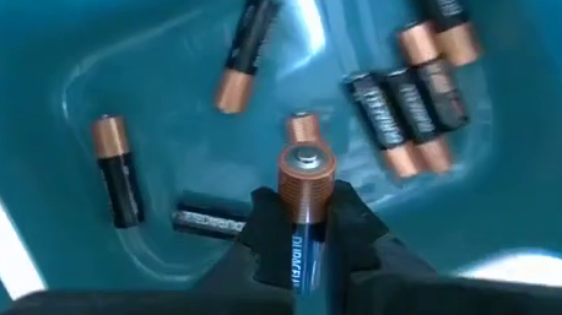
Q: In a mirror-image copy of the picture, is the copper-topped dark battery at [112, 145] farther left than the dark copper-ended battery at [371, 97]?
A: no
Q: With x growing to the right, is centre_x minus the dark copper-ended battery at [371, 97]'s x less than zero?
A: yes
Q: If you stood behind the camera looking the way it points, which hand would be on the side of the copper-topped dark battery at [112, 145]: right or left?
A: left
